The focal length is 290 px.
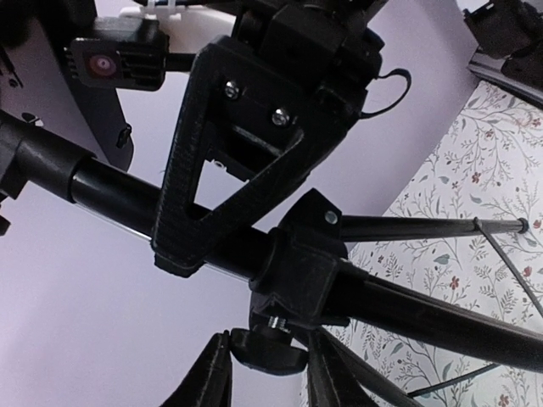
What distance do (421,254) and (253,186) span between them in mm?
428

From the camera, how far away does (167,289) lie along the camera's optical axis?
26.58 inches

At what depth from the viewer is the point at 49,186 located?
89 mm

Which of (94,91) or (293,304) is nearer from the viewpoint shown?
(293,304)

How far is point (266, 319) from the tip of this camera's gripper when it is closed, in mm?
10

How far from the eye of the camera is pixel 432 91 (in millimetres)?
489

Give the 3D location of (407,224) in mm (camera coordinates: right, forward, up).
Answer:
(78, 149, -14)

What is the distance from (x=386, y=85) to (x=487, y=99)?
19.7cm

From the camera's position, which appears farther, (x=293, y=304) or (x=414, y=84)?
(x=414, y=84)

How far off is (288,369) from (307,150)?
7.6 centimetres

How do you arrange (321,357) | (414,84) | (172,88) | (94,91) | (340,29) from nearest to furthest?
(321,357) → (340,29) → (94,91) → (414,84) → (172,88)

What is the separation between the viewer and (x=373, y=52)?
0.330 ft

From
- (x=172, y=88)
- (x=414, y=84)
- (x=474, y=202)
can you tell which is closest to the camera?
(x=474, y=202)

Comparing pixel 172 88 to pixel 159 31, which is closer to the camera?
pixel 159 31

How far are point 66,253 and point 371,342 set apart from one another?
723mm

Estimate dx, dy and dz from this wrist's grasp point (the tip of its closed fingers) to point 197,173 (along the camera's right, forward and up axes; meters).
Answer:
(-0.025, 0.004, 0.061)

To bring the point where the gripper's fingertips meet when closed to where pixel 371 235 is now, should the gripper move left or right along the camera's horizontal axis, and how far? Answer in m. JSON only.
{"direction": "right", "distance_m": 0.051}

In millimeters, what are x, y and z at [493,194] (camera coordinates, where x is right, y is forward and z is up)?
(311, 318, 7)

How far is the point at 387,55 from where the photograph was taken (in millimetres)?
470

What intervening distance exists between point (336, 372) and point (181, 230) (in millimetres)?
62

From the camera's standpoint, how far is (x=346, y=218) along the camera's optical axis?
13.2cm

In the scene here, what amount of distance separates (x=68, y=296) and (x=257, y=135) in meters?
0.667

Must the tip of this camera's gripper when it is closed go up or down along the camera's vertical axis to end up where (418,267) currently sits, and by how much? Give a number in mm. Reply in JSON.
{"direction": "down", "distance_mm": 59}

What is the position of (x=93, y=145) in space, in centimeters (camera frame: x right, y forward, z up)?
(-13.2, 18.8, 4.1)

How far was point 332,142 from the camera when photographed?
10.4 cm

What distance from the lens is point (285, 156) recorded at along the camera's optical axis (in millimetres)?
100

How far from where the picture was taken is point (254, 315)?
10.3cm
